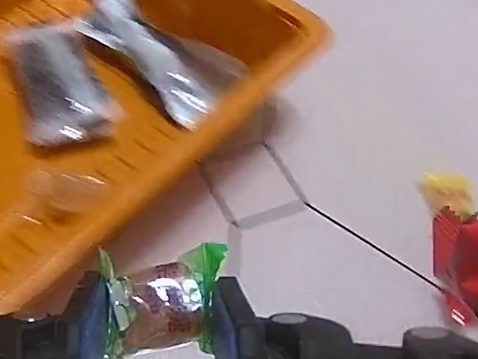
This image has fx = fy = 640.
Suppose the picture is rotated 270 degrees counterclockwise. Is the packet near 66,103 then in the bottom or top half? Answer in JSON. -> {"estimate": "top"}
A hand reaching in from which edge of the photo is less likely to knock the packet near 66,103, left or right? Answer in JSON. -> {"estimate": "right"}
